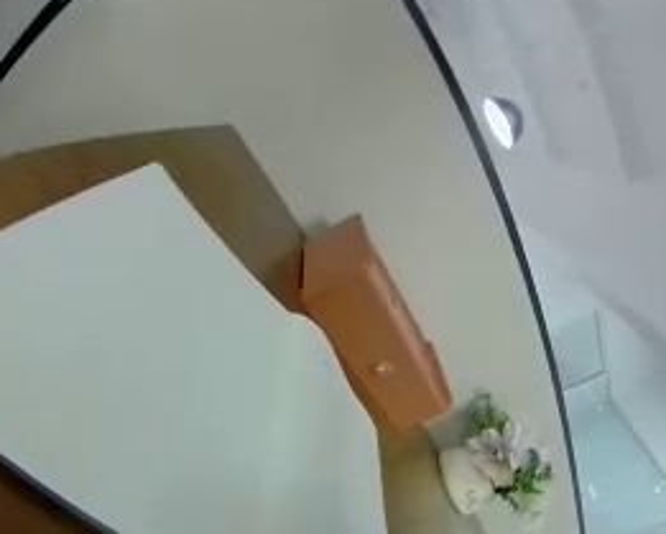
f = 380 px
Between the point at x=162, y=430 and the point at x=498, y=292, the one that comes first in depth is the point at x=162, y=430.
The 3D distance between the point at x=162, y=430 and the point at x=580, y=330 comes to 170 in.
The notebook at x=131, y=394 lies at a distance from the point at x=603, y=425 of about 190 in.
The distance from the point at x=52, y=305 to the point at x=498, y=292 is 22 in.
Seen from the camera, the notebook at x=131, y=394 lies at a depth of 5 in.
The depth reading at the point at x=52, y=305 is 4 in.
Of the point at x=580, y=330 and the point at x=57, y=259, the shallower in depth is the point at x=57, y=259.
